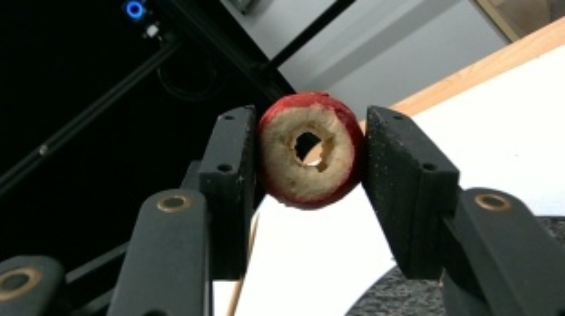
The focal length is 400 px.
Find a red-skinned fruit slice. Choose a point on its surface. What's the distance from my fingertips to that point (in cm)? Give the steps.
Where the fingertips would meet: pixel (311, 147), depth ≈ 11.2 cm
Red-skinned fruit slice: pixel (309, 186), depth ≈ 10.4 cm
Ahead = object depth − fingertip depth = 10.4 − 11.2 = -0.8 cm
Right of the fingertips ≈ -0.1 cm
Down from the fingertips ≈ 0.9 cm
Straight-line distance = √(ahead² + right² + down²) = √((-0.8)² + (-0.1)² + 0.9²) = 1.2 cm
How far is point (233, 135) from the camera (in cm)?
9.2
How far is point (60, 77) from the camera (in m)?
1.246
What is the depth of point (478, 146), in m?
0.302
